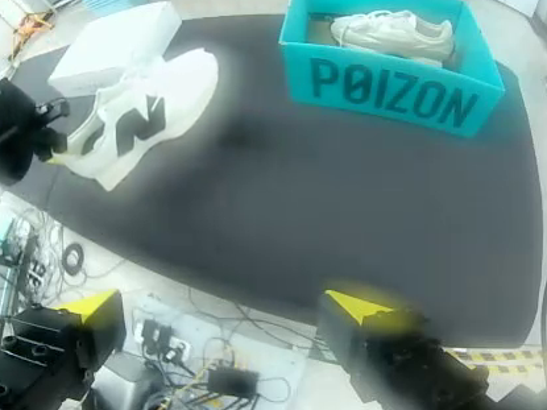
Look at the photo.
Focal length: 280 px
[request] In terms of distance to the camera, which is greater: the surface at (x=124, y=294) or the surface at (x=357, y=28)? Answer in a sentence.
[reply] The surface at (x=124, y=294) is the more distant one.
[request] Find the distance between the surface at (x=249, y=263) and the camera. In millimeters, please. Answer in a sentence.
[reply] The depth is 460 mm.
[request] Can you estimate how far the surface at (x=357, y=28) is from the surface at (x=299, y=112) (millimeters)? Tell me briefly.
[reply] approx 238 mm
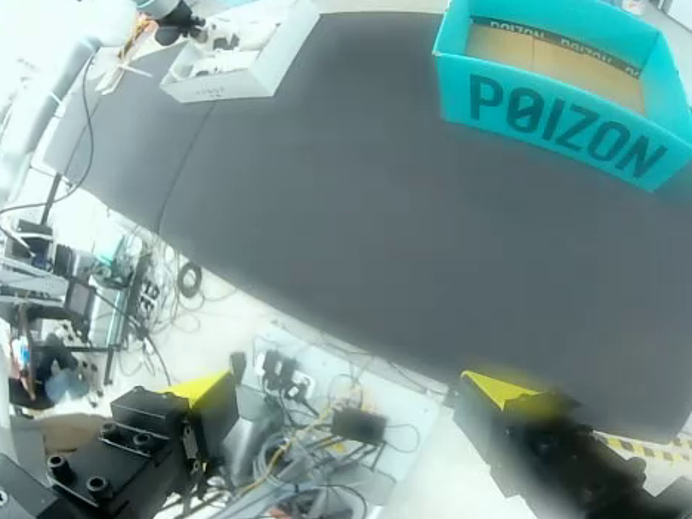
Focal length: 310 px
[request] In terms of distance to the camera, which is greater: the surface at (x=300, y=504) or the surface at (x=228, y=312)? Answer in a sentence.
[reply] The surface at (x=228, y=312) is the more distant one.
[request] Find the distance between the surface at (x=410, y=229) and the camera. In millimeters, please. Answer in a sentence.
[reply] The depth is 460 mm.
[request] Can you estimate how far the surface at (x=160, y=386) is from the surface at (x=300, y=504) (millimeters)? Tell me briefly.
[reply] approx 1194 mm
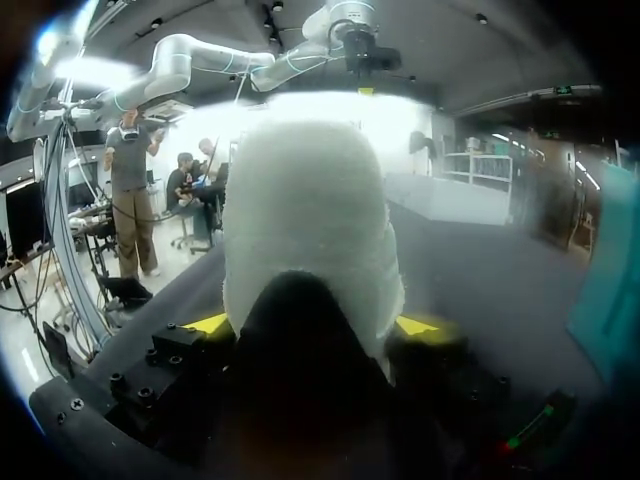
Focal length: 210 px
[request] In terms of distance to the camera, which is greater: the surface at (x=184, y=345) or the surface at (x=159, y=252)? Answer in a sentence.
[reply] The surface at (x=159, y=252) is the more distant one.
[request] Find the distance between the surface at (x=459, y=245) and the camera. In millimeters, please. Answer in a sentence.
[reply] The depth is 284 mm.
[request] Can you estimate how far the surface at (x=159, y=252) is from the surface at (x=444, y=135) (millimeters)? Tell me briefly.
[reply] approx 5999 mm
